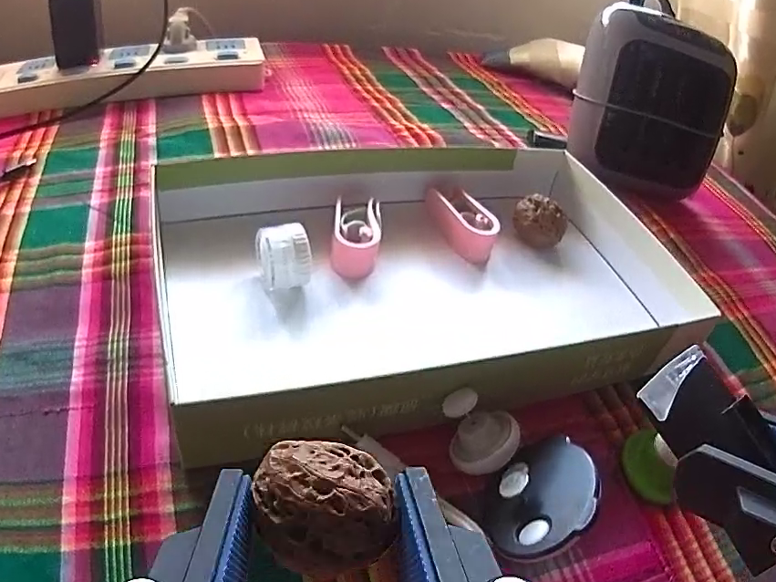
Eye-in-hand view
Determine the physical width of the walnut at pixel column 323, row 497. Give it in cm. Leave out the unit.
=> 2.8
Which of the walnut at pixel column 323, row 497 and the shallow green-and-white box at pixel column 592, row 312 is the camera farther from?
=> shallow green-and-white box
